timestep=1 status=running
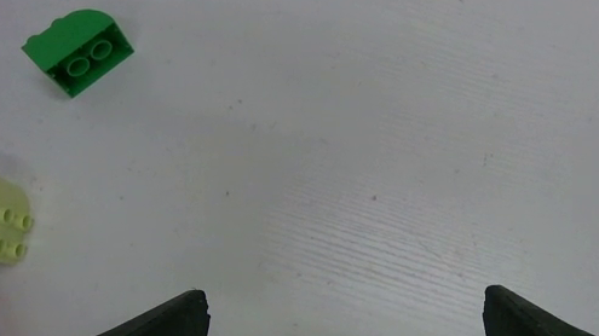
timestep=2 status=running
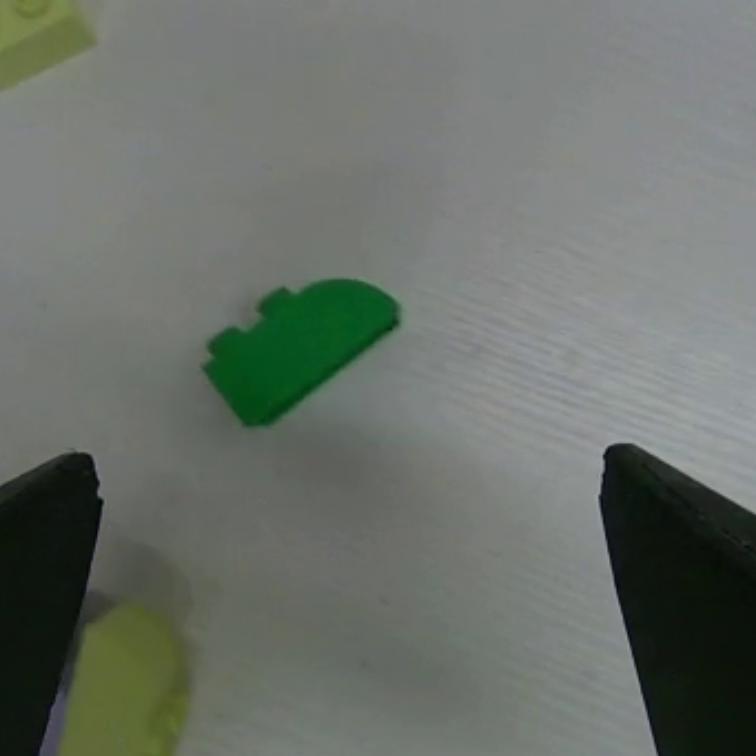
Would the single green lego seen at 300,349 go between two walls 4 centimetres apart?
yes
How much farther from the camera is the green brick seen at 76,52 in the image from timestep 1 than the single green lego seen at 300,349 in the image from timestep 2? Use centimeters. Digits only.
5.2
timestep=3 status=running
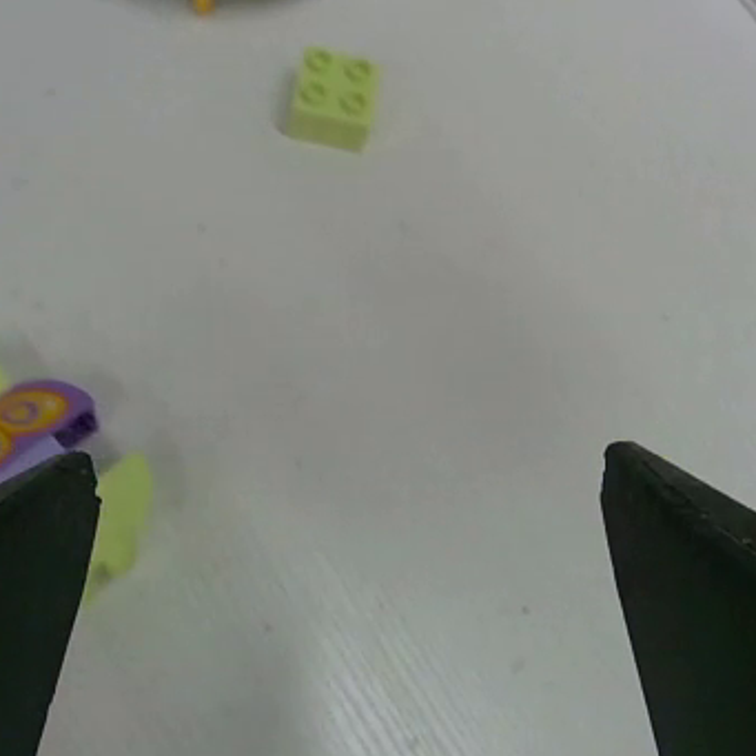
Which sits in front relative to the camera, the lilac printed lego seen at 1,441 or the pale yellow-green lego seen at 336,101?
lilac printed lego
